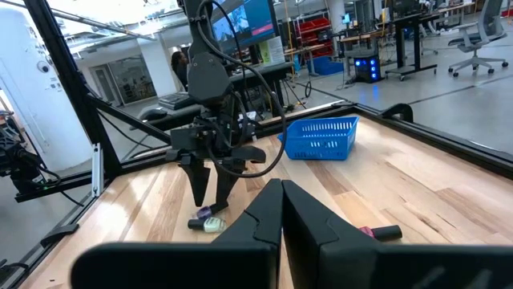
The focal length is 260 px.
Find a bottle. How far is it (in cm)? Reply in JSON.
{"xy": [212, 225], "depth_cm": 40.0}
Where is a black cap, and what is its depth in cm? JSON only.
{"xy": [195, 224], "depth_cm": 41.3}
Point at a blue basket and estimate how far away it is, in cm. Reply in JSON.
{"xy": [321, 136], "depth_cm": 51.6}
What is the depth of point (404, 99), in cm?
342.1
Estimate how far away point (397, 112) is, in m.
0.62
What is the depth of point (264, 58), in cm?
124.1
